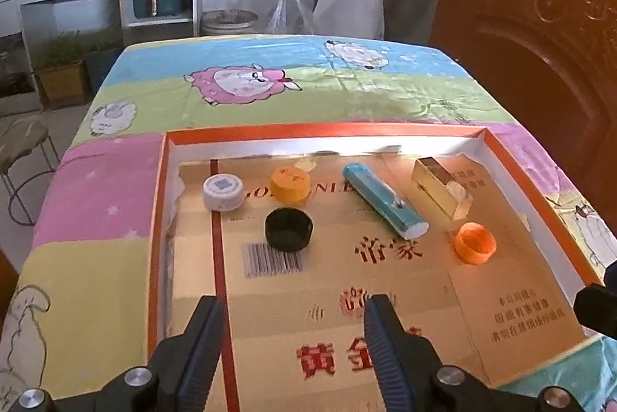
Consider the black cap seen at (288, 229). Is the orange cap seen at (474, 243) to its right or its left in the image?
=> right
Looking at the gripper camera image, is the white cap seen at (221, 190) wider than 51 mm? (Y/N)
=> N
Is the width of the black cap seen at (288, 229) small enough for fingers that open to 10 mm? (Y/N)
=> N
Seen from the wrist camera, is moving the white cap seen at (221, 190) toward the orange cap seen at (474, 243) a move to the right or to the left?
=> right
